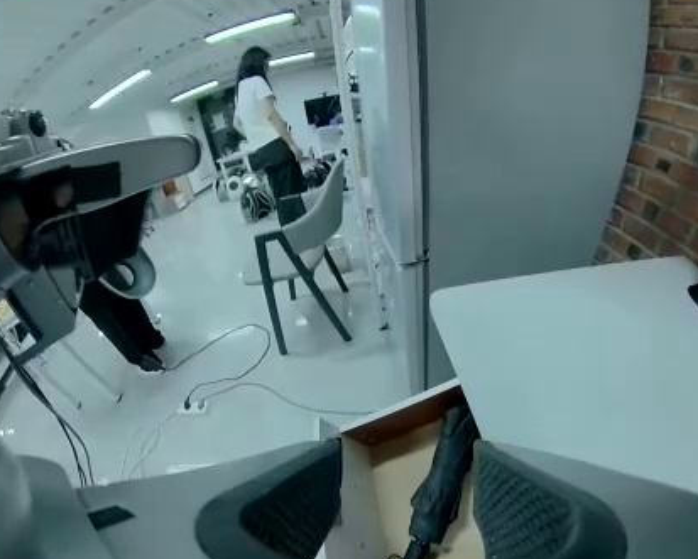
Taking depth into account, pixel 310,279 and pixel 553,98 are 93.6 cm apart.
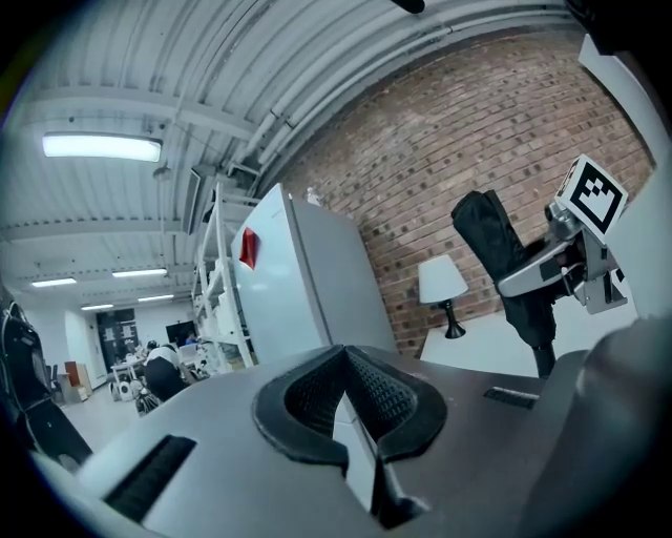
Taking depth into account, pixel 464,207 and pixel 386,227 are 73.8 cm apart.
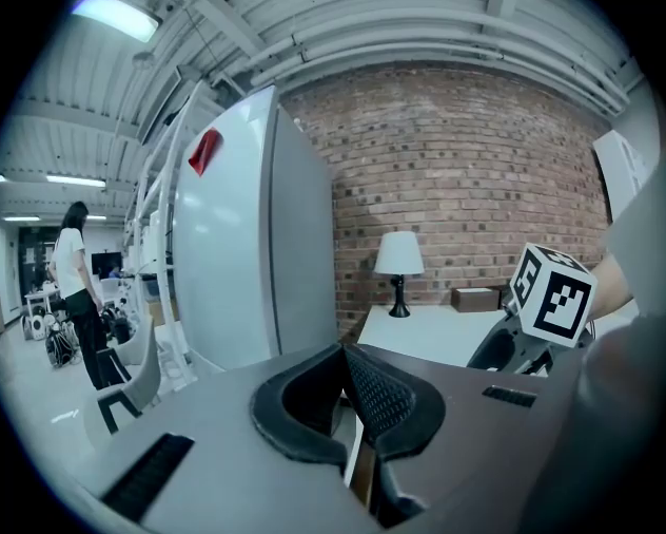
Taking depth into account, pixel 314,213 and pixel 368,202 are 35.9 cm apart.
